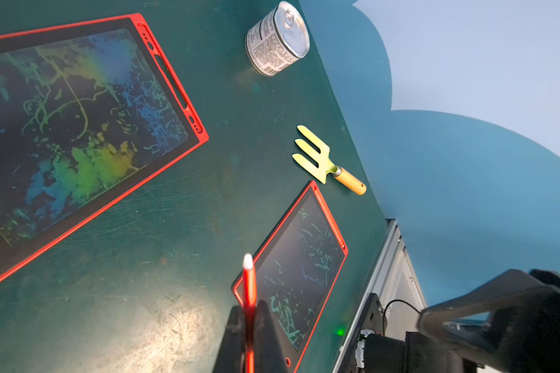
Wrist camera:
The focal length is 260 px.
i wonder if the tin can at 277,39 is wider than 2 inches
yes
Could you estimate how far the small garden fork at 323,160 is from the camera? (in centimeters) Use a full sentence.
The camera sees the small garden fork at 323,160 at a depth of 45.0 centimeters.
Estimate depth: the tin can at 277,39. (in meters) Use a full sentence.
From the lens, the tin can at 277,39 is about 0.342 meters away.
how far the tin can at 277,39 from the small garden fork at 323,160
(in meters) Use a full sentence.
The 3D distance between the tin can at 277,39 and the small garden fork at 323,160 comes to 0.206 meters.
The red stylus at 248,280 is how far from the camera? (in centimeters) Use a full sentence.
The red stylus at 248,280 sits 8.6 centimeters from the camera.
